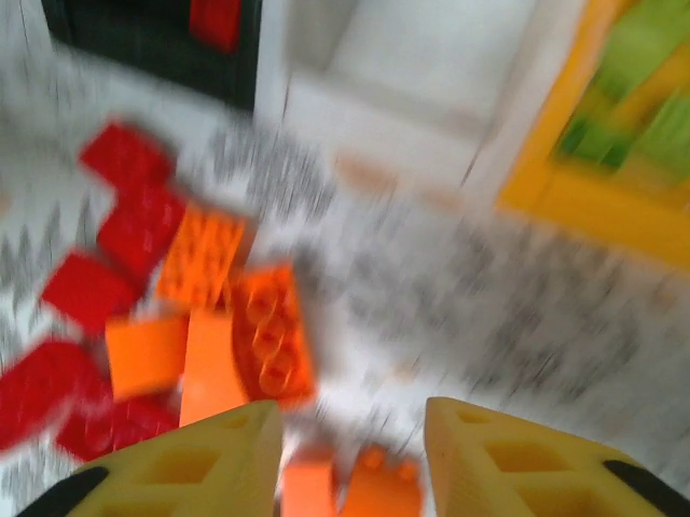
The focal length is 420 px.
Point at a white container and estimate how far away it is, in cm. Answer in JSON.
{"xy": [427, 91], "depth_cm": 23.4}
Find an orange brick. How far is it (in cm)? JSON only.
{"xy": [382, 490], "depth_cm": 16.7}
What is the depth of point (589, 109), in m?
0.22
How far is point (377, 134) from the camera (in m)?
0.19
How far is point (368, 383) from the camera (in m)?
0.20
